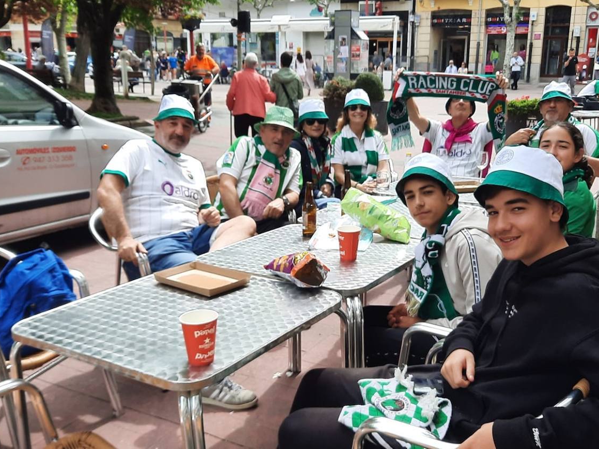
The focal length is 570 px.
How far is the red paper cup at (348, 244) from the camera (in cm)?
282.2
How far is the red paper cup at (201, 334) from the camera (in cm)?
171.5
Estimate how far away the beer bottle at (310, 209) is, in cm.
333.8
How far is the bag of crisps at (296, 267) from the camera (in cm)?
237.9
